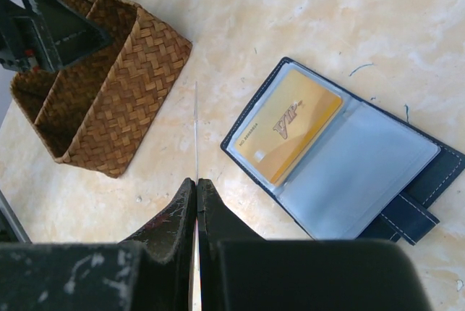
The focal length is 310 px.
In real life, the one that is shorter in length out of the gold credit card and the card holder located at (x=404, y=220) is the gold credit card.
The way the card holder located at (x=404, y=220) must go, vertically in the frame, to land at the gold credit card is up.
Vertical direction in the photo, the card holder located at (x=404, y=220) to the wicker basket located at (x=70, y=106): up.
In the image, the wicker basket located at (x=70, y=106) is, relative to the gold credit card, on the left.
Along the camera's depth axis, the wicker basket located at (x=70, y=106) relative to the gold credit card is farther.
